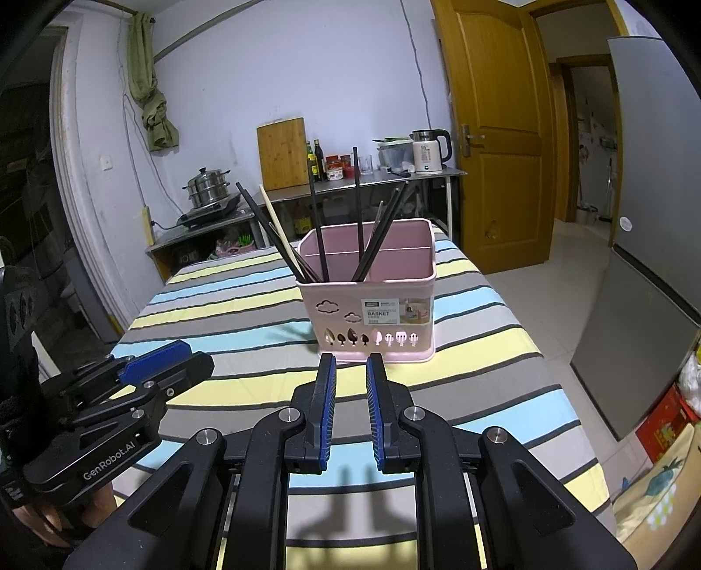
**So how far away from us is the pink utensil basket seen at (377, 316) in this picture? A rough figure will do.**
~0.28 meters

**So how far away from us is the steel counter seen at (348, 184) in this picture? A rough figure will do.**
~1.31 meters

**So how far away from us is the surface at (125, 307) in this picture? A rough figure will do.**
~1.11 meters

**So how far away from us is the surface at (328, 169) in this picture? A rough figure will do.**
~1.54 meters

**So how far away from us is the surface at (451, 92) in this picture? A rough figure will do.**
~1.10 meters

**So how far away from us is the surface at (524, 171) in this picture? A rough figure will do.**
~1.32 meters

